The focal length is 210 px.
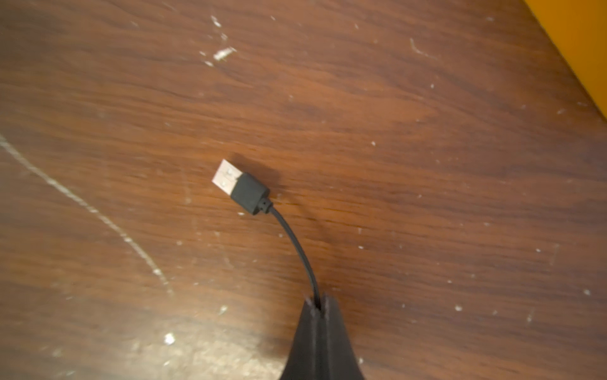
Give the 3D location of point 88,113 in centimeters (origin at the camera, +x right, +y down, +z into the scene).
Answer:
(-11.6, -3.7, 10.9)

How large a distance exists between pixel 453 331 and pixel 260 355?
90 millimetres

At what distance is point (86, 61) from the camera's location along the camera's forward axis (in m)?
0.11

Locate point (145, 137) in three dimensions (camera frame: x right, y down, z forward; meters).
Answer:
(-0.086, -0.026, 0.108)

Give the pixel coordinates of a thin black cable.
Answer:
(296, 243)

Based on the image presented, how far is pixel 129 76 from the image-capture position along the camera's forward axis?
11.0 centimetres

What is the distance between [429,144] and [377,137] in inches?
1.01

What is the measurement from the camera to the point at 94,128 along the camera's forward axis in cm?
10.9

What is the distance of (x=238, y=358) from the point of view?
0.325 feet

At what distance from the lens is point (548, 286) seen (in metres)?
0.10

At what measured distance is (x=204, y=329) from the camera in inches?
3.95

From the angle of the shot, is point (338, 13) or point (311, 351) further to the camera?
point (338, 13)

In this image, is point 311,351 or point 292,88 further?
point 292,88

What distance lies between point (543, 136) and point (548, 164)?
0.043 feet

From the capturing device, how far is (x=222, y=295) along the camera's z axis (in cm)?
10.1

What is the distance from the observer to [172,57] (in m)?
0.11

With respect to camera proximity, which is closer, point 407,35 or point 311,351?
point 311,351

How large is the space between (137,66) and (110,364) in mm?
137
